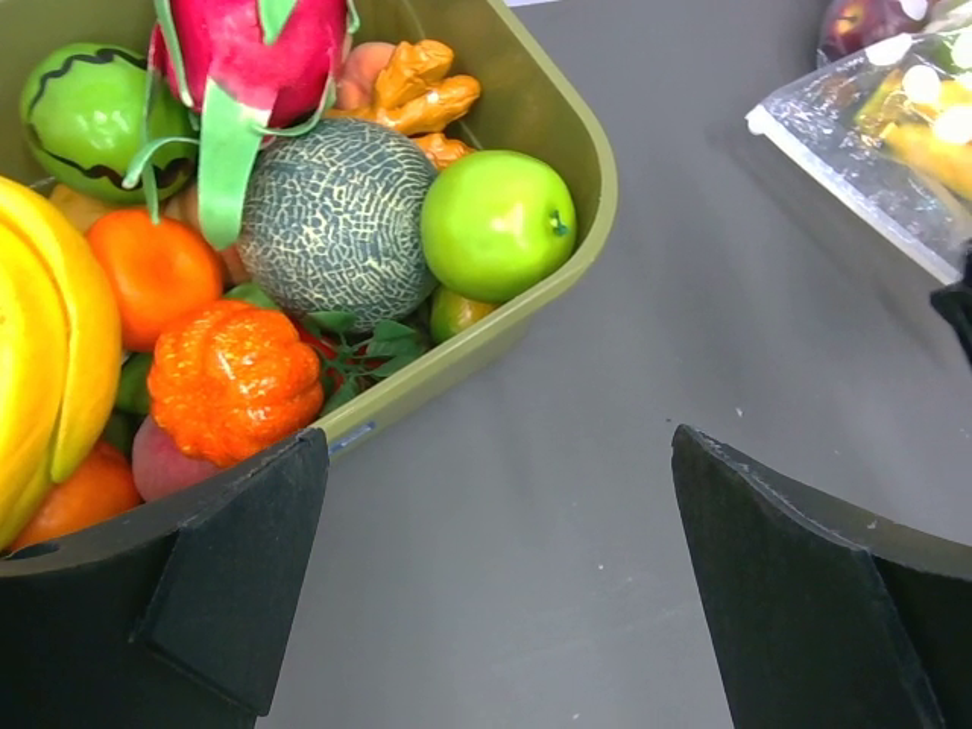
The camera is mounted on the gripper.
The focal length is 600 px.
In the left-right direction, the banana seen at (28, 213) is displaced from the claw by 198 millimetres left.
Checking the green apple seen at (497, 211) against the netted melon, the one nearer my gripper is the green apple.
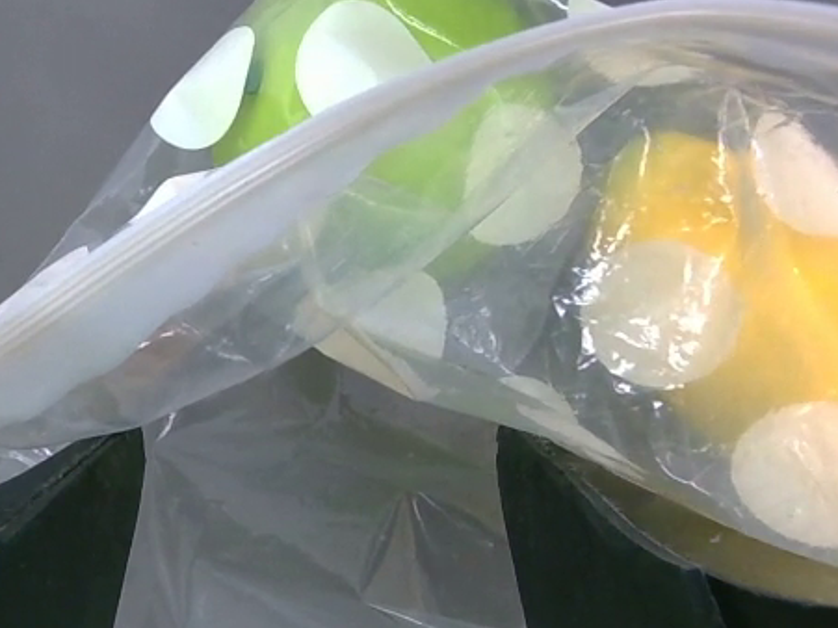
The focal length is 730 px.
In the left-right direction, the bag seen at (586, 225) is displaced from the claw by 50 millimetres right.
